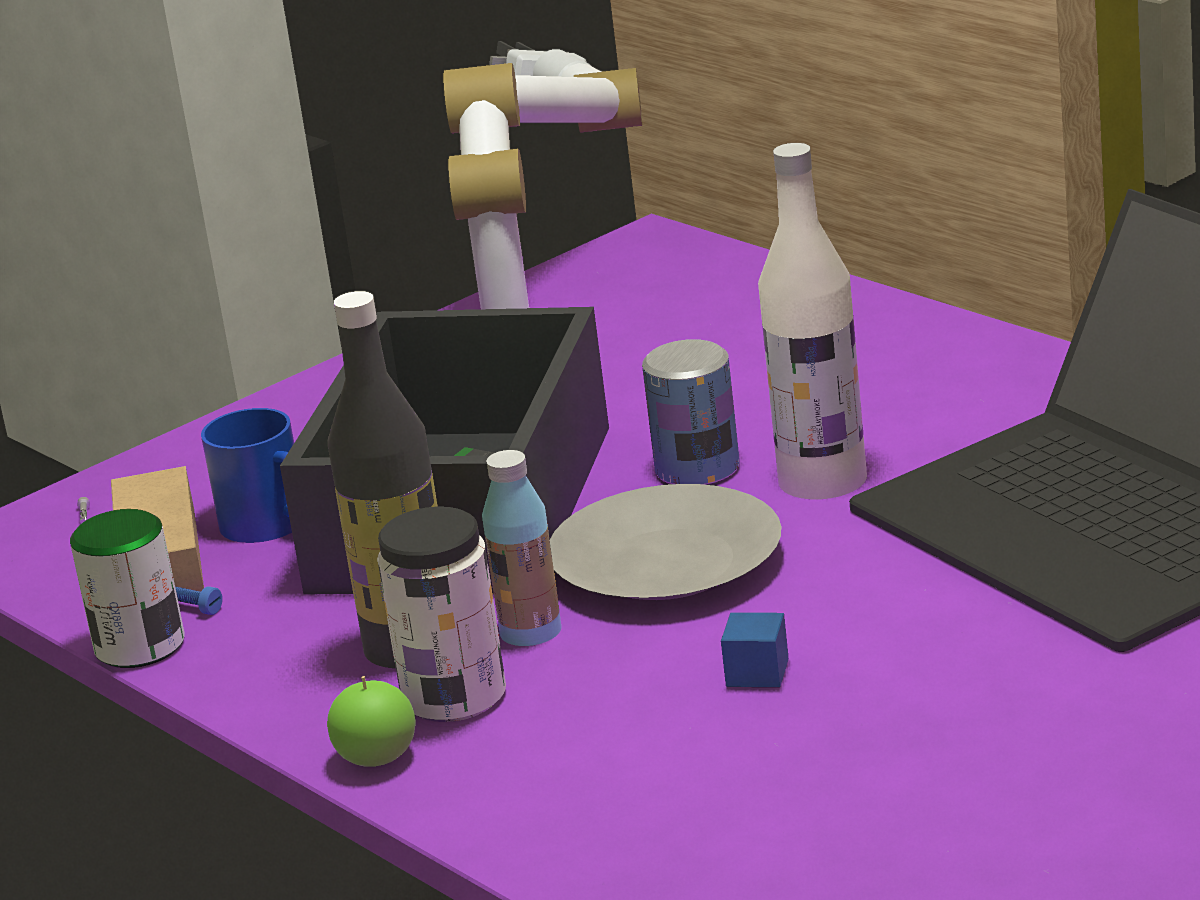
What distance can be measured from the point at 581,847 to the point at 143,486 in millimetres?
675

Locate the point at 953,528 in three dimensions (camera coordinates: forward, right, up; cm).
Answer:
(244.0, 28.7, -6.4)

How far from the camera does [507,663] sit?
235.3cm

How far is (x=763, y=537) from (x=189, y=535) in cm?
48.1

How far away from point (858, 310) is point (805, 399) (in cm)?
39.6

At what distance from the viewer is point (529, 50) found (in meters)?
3.19

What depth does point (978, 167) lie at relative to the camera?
346.9cm

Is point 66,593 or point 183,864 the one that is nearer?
point 66,593

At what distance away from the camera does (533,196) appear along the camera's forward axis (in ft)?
19.14

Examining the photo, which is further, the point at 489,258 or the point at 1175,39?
the point at 1175,39

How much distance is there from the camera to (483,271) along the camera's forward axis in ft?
9.14

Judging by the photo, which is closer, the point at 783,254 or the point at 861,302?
the point at 783,254

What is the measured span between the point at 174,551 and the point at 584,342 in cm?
40.3

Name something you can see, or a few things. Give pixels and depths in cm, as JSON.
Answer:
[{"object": "plate", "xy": [664, 541], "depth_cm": 249.5}, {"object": "bolt", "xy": [202, 598], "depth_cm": 246.9}]

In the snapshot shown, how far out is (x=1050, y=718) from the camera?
7.188 feet

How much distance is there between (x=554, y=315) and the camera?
104.40 inches

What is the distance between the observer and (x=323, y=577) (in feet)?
8.14

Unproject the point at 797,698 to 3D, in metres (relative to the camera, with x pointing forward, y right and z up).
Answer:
(2.256, 0.148, -0.186)
